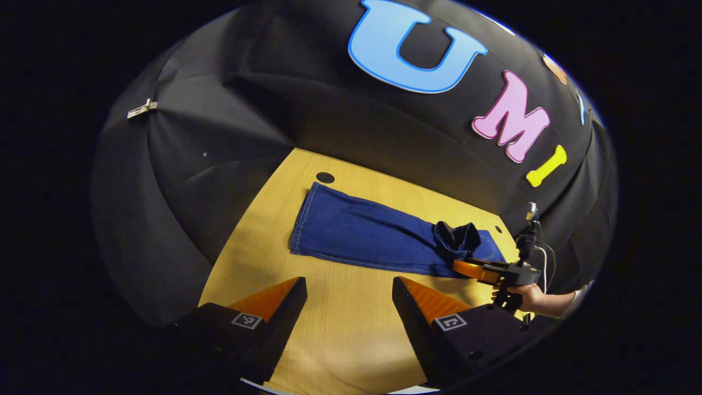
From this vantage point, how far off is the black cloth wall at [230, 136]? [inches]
That's 16.6 inches.

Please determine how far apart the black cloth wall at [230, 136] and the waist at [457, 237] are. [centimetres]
That's roughly 73.3 centimetres.

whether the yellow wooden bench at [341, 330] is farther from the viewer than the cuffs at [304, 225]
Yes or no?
no

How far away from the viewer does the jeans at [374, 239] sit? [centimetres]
Somewhere near 39.0 centimetres.

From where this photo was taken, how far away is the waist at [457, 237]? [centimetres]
Depth: 42.0 centimetres.

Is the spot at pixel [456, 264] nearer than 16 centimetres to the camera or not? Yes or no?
no

